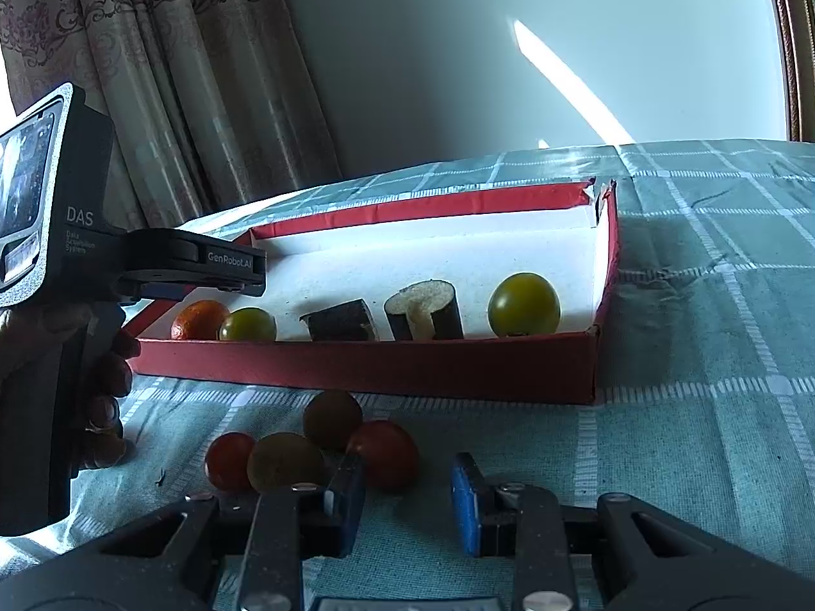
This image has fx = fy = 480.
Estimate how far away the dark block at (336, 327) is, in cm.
23.3
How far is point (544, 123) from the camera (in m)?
1.005
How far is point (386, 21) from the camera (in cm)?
102.8
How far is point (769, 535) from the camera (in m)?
0.111
